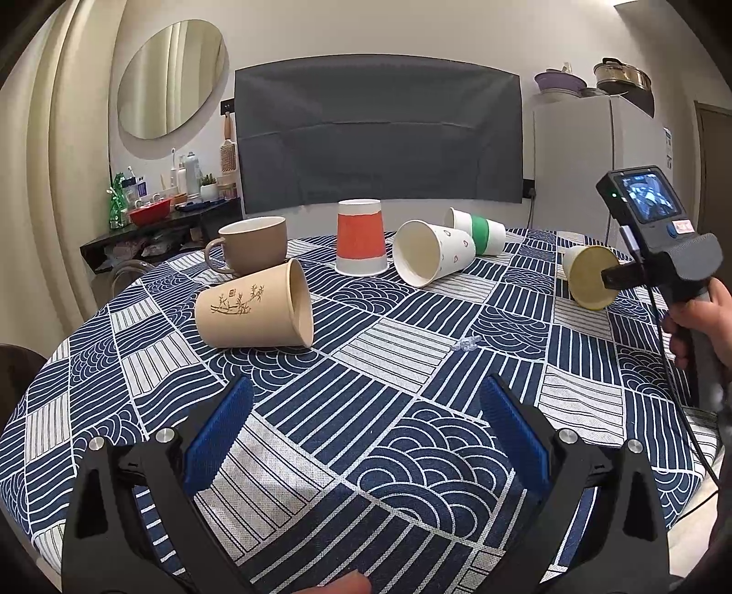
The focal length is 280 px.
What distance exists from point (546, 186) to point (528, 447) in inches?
49.48

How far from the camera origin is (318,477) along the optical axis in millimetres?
120

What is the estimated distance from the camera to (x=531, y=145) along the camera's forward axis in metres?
0.951

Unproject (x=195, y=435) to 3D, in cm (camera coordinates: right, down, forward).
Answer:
(-5.1, 4.1, 6.6)

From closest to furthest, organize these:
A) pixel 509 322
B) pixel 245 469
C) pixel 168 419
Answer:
pixel 245 469
pixel 168 419
pixel 509 322

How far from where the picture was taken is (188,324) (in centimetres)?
25.3

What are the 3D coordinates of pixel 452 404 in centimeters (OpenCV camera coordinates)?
(5.5, 6.6, 16.3)

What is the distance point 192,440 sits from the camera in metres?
0.064

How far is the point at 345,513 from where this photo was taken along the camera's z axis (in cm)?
10.2

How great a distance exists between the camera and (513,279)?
1.103ft

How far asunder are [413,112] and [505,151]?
16.59 inches

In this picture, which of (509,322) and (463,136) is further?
(463,136)

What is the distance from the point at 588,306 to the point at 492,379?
0.258 meters

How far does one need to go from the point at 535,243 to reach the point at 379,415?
508 millimetres

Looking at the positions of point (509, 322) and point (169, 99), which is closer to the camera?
point (509, 322)

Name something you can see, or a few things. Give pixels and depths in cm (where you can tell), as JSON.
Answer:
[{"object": "heart-print cup", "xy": [430, 258], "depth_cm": 31.1}, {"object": "green-banded cup", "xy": [476, 230]}, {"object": "blue patterned tablecloth", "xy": [411, 347], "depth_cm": 21.9}, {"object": "orange cup", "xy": [360, 238], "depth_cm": 33.9}, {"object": "brown mug", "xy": [252, 244], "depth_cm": 34.0}, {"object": "tan bamboo-print cup", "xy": [255, 310], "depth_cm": 18.7}]

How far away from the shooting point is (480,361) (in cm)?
19.9

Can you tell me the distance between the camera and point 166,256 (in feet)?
2.540
